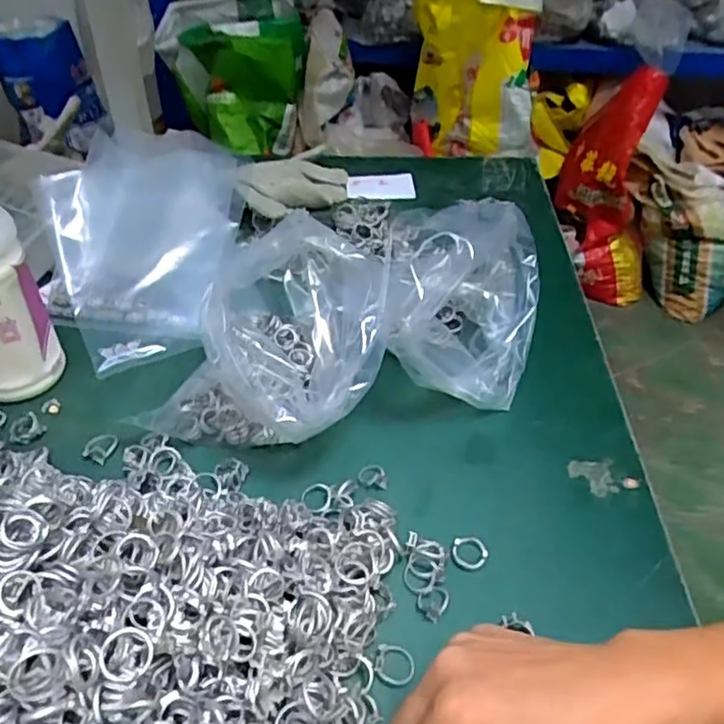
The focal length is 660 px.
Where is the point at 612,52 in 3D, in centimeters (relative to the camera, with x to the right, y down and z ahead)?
(63.7, -78.5, 168.2)

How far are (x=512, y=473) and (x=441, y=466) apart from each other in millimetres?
49

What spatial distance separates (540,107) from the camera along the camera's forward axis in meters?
1.703

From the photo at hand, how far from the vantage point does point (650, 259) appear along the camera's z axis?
174.7 centimetres

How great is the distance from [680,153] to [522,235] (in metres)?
1.559

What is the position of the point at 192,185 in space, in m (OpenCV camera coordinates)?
(-0.161, -0.169, 0.633)

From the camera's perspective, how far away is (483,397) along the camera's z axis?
49.0cm

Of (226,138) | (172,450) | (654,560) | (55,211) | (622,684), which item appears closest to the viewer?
(622,684)

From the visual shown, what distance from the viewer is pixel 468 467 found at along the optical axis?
461 mm

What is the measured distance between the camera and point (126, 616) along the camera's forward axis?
0.988 feet

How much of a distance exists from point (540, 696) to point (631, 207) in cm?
158.3

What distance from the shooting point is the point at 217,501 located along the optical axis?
419 millimetres

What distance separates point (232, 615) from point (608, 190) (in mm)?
1552

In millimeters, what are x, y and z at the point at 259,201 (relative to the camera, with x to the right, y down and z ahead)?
(-100, -158, 652)

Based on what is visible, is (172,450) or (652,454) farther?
(652,454)

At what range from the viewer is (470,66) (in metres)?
1.491

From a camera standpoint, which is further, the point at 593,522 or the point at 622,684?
the point at 593,522

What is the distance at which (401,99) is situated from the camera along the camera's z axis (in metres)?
1.730

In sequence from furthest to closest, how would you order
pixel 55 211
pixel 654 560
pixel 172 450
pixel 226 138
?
pixel 226 138
pixel 55 211
pixel 172 450
pixel 654 560

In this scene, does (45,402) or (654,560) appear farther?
(45,402)

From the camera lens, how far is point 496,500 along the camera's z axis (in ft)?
1.458

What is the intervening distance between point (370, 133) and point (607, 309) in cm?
79.3

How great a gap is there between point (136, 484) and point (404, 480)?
17.4 centimetres
